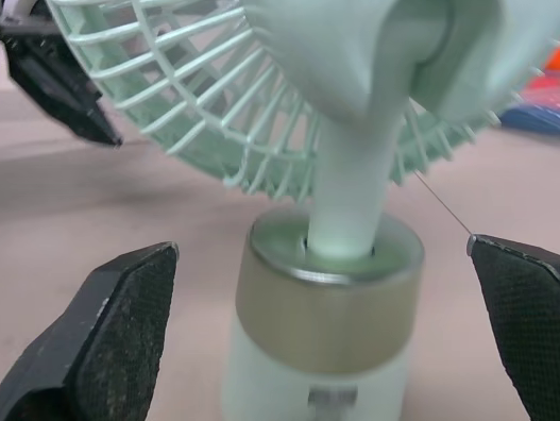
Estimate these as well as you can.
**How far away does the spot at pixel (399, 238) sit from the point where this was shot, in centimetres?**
12.5 cm

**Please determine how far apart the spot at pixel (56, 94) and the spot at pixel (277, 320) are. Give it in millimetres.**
171 mm

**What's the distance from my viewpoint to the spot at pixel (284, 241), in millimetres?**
122 mm

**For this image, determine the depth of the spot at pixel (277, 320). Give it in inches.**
4.8 in

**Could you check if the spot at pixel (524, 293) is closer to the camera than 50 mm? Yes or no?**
no

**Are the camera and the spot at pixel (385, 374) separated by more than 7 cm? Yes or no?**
yes

